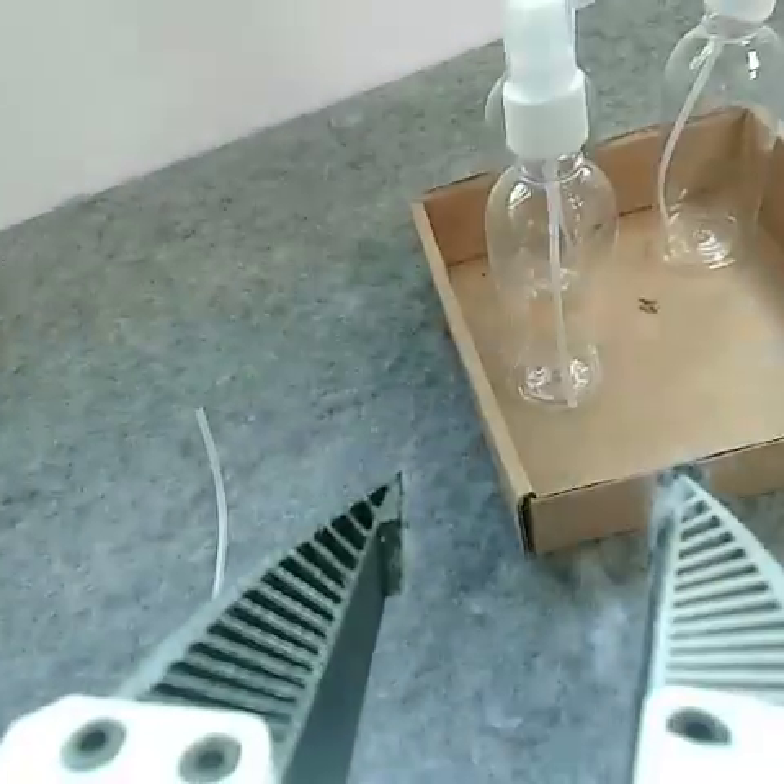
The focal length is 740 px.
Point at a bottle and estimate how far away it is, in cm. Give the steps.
Pixel: (549, 204)
Edge pixels: (487, 204), (614, 204)
Apparent size = 614 − 487 = 127 px
Physical size ≈ 3.9 cm
Depth = focal length × physical size ÷ apparent size = 740 × 3.9 ÷ 127 = 22.7 cm
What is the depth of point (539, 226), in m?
0.221
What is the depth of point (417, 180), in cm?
38.2
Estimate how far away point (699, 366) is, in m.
0.283
